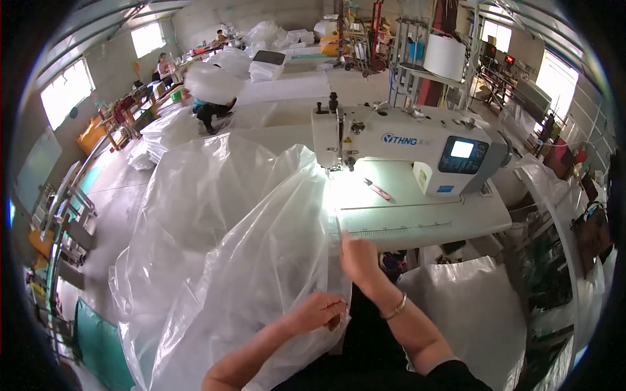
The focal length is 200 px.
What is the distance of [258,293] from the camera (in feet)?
1.36

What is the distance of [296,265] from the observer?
0.41m

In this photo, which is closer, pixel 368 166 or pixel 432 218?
pixel 432 218

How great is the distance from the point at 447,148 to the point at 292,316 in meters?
0.47

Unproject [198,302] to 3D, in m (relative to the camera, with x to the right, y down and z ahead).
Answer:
(-0.239, 0.210, 0.314)

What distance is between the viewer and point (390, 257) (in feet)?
2.03

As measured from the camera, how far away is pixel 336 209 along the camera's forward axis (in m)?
0.51

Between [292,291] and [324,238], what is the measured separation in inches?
5.41

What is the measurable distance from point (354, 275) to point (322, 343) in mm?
155

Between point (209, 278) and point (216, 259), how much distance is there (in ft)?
0.14

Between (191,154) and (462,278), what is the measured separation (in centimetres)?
116.0

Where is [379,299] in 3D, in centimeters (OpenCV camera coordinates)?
(11.8, 19.0, 32.8)

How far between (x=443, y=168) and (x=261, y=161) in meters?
0.51

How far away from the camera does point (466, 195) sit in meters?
0.51

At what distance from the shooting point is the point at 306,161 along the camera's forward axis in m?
0.56

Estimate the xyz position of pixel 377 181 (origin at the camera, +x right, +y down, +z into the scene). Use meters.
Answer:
(0.175, -0.048, 0.558)

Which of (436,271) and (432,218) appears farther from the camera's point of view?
(436,271)

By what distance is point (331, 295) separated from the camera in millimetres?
340

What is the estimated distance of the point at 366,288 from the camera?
34.0 cm

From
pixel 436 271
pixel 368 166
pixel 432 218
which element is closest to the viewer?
pixel 432 218

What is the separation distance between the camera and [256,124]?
2056mm

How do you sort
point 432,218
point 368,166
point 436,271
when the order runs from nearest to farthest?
point 432,218 < point 368,166 < point 436,271
